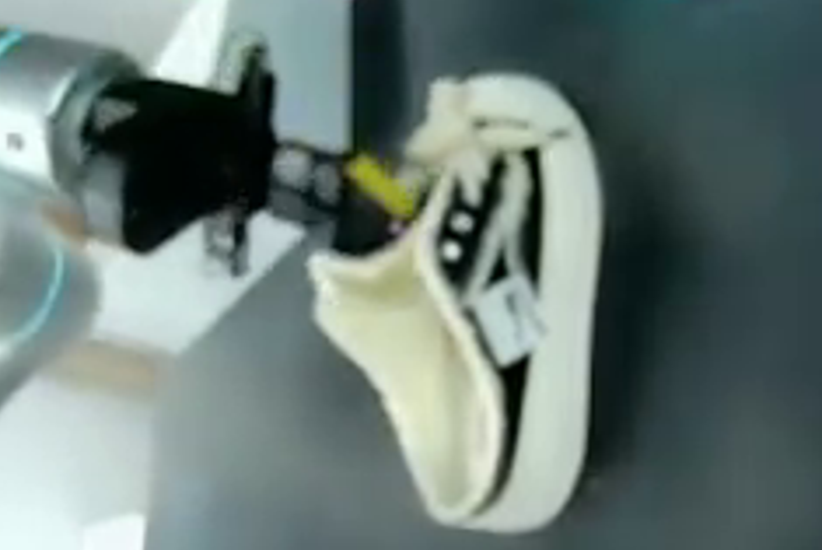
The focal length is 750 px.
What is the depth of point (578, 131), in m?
0.391
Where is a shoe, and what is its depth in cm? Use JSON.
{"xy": [466, 324], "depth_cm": 32.9}
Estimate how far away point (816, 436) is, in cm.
25.1
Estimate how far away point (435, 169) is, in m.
0.367
